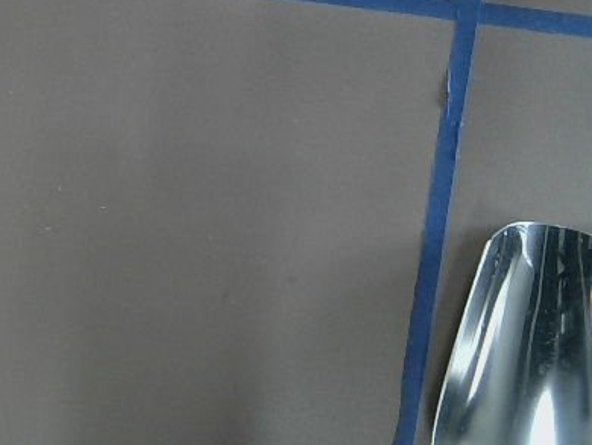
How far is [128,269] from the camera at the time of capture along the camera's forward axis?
1.097ft

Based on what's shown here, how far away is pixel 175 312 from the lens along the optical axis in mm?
335

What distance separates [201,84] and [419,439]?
19.6 cm

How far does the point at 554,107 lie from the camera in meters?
0.332

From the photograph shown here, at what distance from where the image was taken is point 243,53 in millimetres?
331

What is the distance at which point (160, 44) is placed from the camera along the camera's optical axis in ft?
1.086

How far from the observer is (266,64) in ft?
1.087

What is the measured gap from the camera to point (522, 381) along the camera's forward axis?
1.055 ft

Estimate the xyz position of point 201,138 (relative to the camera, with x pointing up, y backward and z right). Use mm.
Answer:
(40, -333, -45)

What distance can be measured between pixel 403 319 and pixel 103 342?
14.2 centimetres

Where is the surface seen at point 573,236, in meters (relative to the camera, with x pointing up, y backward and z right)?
(-0.006, -0.325, 0.124)

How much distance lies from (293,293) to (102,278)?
92 millimetres

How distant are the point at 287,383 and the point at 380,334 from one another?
0.161 feet

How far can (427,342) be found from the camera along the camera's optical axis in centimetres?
33.5

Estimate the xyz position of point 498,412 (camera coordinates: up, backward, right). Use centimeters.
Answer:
(-8.3, -32.2, 8.9)

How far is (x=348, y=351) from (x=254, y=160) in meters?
0.100

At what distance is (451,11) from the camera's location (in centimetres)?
33.1

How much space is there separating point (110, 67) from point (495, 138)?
0.186 metres
